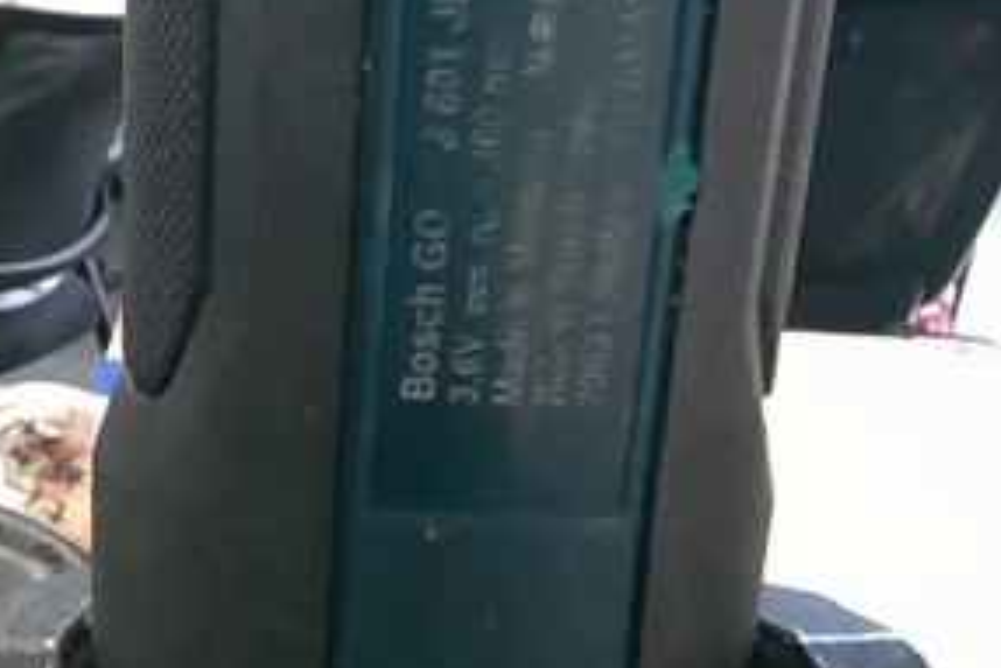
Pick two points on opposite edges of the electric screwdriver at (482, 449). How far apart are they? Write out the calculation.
Actual size ≈ 3.3 cm
Edges: (103, 433), (764, 461)
Size in the image = √((764 - 103)² + (461 - 433)²) = 662 px
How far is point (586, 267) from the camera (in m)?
0.061
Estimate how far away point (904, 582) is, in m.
0.444
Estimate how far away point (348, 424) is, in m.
0.063
